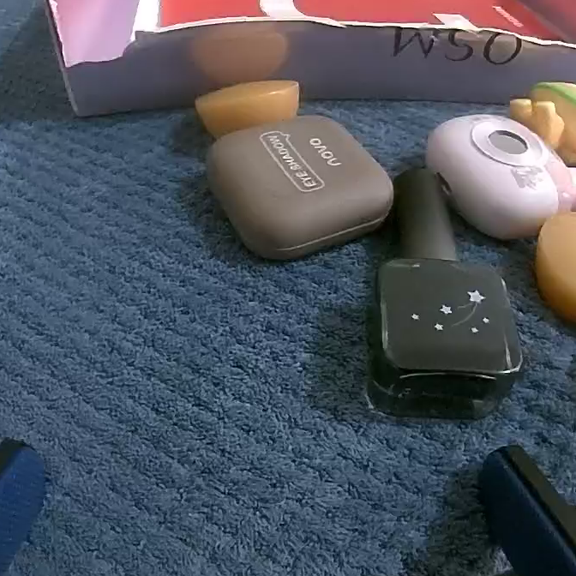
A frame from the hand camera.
- Who's closer to the camera, the black polish bottle or the pink mini fan?
- the black polish bottle
- For my lab report, what is the width of the grey eyeshadow case? (in inches)
- about 1.9 inches
- How far apart, point to point, are the grey eyeshadow case seen at (x=303, y=193) and the black polish bottle seen at (x=444, y=326)? (in inches)
- about 2.2 inches
- What distance separates the pink mini fan seen at (x=504, y=172) from the shallow purple box seen at (x=374, y=73)? (in inches)
- about 3.0 inches
